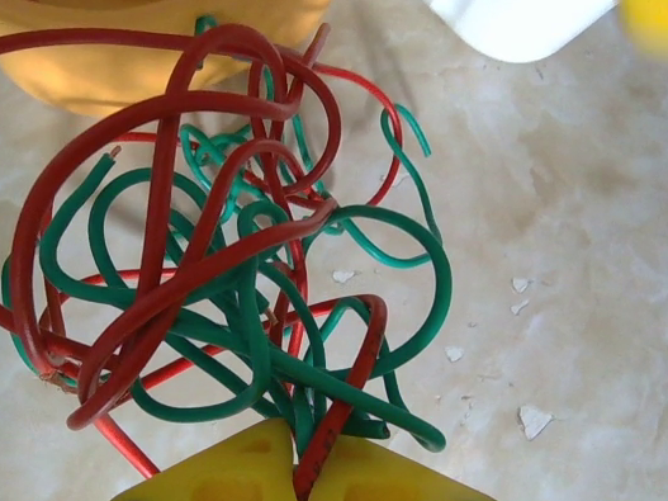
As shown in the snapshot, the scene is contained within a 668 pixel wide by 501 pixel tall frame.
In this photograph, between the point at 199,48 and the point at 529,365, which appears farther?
the point at 529,365

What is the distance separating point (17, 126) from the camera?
0.175 meters

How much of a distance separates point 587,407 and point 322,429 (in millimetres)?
180

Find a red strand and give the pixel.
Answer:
(366,353)

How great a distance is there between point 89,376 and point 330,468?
0.041 metres

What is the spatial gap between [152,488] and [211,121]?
0.532 feet

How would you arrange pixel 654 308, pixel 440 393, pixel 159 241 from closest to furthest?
1. pixel 159 241
2. pixel 440 393
3. pixel 654 308

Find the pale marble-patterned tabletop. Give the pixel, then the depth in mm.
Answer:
(614,279), 241 mm

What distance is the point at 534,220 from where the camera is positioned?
0.238 meters

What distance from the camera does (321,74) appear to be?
0.743 ft

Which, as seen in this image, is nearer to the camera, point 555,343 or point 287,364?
point 287,364

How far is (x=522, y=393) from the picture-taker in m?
0.207

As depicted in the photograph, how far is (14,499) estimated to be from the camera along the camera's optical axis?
140mm

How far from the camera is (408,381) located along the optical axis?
0.193 metres

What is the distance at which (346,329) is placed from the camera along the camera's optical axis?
0.627 feet

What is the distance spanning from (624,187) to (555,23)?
0.302 ft

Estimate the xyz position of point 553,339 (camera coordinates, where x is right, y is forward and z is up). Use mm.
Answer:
(94, 220, -38)

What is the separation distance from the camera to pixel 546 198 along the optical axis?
245mm

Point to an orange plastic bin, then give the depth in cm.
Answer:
[143,79], 16.1 cm

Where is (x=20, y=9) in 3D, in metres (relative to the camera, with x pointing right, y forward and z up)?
(-0.079, 0.122, 0.061)
